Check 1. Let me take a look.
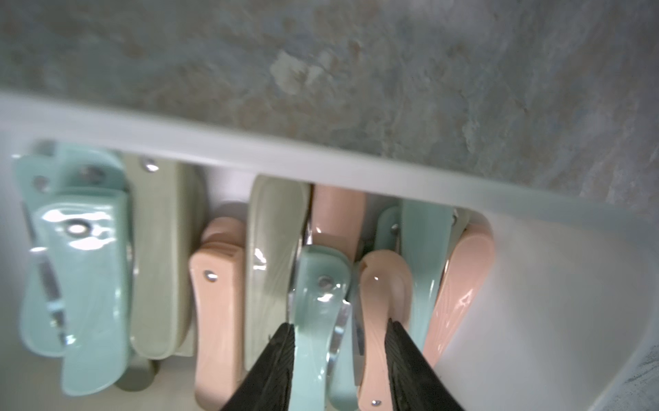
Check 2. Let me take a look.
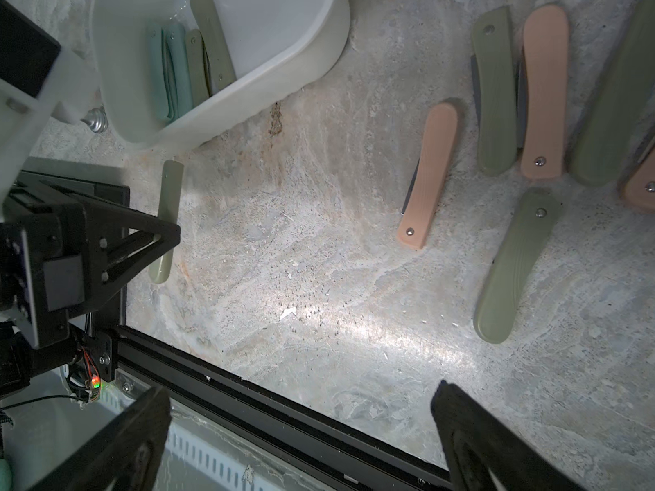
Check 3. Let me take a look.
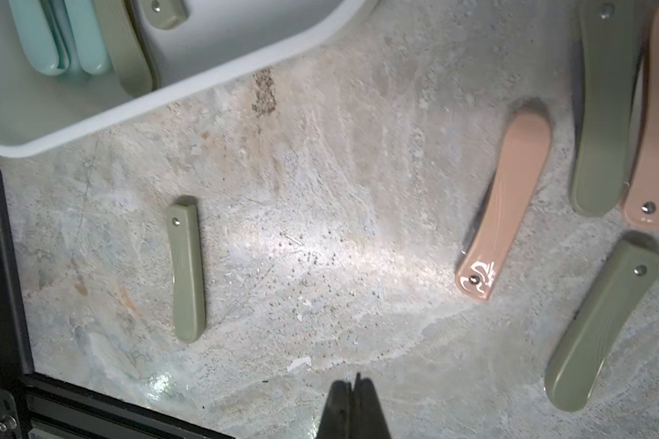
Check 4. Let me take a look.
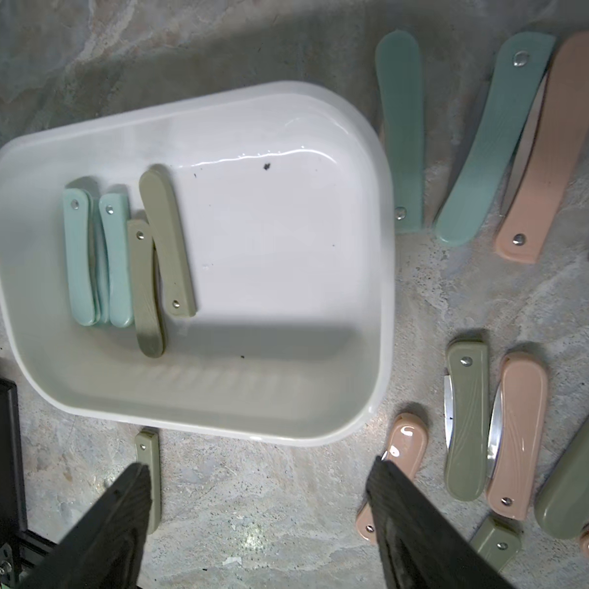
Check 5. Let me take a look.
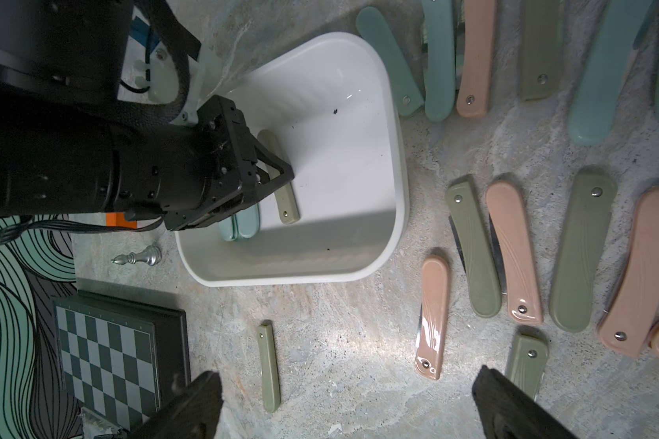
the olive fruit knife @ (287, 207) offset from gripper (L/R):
5.9 centimeters to the left
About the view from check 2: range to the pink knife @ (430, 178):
20.7 centimeters
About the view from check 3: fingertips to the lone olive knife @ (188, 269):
17.9 centimeters
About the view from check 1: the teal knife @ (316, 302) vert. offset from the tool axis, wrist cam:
1.5 centimeters up
